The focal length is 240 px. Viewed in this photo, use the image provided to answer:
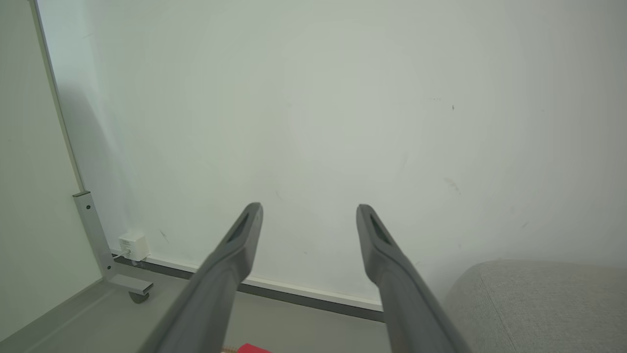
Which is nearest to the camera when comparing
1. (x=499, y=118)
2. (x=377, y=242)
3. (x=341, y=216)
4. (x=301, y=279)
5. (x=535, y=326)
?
(x=377, y=242)

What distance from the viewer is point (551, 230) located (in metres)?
0.50

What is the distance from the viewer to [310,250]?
70.6cm

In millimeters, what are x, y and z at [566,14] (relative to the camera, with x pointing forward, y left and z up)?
(379, -441, 315)

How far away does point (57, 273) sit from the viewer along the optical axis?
2.189ft

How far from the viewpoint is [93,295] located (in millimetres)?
788

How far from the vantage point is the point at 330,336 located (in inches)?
26.35

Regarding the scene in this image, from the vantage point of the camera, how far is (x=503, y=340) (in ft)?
0.99

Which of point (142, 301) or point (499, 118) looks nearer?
point (499, 118)

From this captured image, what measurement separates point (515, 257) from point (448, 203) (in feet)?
0.67

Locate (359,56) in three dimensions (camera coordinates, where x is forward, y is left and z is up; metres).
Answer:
(0.502, -0.098, 0.295)

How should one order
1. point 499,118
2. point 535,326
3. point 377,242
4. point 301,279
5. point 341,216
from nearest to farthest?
point 377,242 → point 535,326 → point 499,118 → point 341,216 → point 301,279

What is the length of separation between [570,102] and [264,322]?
891 millimetres

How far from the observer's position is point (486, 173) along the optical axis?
1.653ft

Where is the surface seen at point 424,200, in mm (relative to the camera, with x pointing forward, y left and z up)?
(561, -264, -11)

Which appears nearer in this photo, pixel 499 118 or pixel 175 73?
pixel 499 118

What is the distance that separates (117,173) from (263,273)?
63.1 cm

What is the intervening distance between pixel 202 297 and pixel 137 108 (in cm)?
87.7

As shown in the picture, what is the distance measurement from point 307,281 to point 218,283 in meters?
0.71

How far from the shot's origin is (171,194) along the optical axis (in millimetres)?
794

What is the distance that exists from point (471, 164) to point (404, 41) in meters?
0.29

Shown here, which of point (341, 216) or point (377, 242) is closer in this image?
point (377, 242)

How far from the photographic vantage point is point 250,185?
690 mm
